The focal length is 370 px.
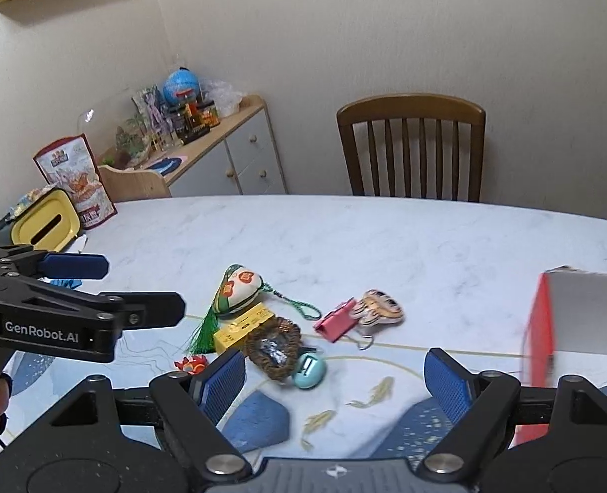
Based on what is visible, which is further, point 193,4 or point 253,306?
point 193,4

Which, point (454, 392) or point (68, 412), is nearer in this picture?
point (68, 412)

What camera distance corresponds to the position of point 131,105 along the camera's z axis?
102.9 cm

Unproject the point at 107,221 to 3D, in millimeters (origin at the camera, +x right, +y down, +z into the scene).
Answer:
(-482, -66, 828)

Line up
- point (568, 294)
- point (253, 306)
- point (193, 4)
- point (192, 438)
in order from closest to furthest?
point (192, 438)
point (568, 294)
point (253, 306)
point (193, 4)

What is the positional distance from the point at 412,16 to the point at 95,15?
99.3 cm

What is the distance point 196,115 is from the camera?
3.725 feet

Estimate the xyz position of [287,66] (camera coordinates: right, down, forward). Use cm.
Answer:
(-6.5, -61.3, 117.0)

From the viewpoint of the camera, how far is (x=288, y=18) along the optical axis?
105.9 cm

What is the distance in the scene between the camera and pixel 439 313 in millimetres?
404

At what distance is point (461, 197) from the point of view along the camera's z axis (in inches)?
44.79

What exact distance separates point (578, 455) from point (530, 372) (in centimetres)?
27.7

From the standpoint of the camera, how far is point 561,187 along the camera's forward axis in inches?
42.32

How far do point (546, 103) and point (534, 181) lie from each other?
0.289 meters

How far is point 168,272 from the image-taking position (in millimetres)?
592

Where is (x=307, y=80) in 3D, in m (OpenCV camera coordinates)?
(0.004, -0.563, 1.181)

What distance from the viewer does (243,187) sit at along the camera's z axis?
117.9cm

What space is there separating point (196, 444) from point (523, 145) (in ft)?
4.245

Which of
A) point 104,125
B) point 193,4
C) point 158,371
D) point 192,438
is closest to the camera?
point 192,438

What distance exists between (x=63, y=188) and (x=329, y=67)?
0.877m

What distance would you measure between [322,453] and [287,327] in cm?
14.2

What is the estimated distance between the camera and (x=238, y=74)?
1236 millimetres

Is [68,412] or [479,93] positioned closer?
[68,412]
